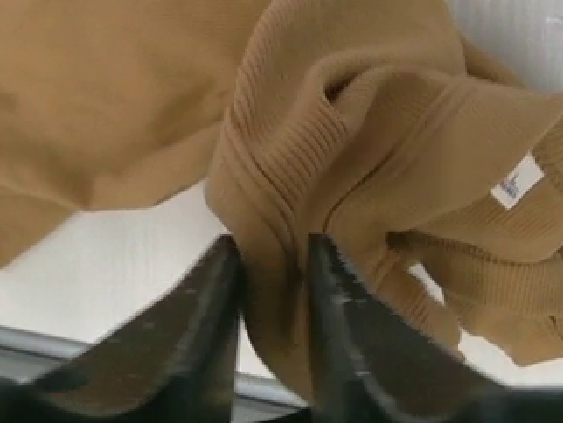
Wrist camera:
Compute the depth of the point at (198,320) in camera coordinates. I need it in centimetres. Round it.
10 centimetres.
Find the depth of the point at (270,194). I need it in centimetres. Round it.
13 centimetres.
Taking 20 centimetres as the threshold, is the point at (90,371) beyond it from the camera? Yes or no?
No.
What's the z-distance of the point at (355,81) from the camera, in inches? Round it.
6 inches.
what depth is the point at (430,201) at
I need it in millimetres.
168 millimetres.
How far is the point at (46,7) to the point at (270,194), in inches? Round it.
8 inches.
